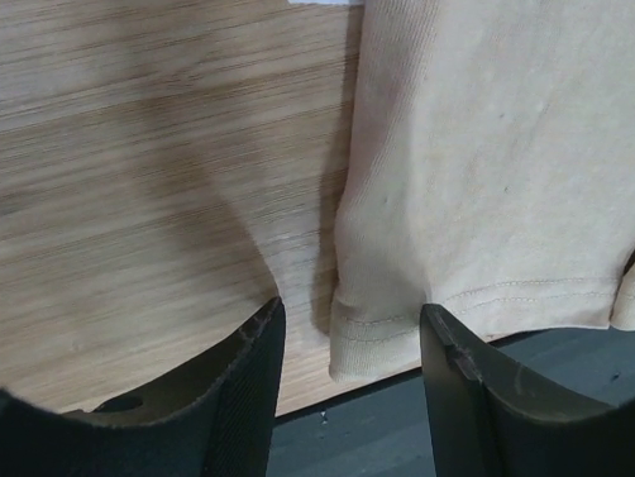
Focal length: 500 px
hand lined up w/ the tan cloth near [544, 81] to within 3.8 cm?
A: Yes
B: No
B
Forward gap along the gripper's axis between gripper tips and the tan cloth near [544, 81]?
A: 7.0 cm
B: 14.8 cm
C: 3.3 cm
C
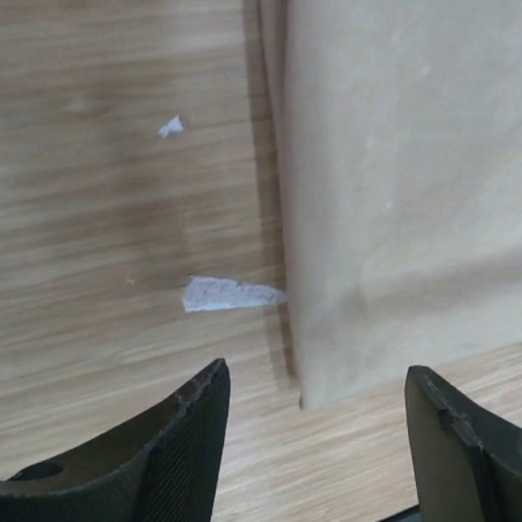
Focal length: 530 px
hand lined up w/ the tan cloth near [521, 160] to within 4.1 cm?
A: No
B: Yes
A
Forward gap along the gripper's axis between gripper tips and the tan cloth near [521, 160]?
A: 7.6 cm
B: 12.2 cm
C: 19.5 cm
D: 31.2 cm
A
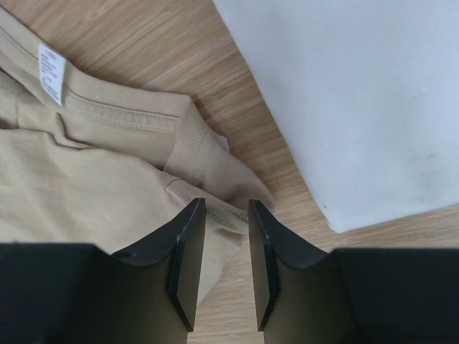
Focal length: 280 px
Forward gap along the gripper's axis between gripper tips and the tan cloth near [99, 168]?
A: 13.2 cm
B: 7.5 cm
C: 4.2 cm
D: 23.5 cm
C
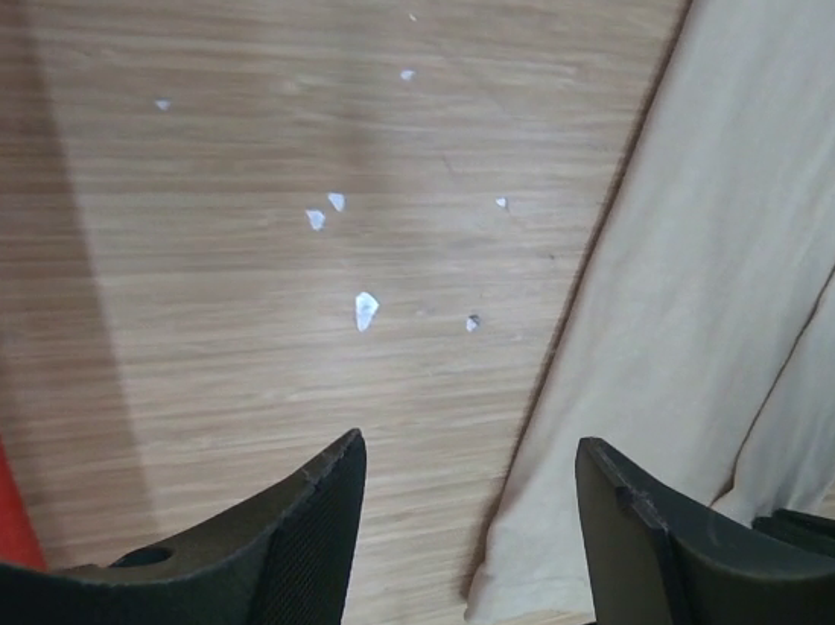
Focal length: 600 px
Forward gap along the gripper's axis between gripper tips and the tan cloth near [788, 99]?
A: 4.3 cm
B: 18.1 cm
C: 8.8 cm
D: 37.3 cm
B
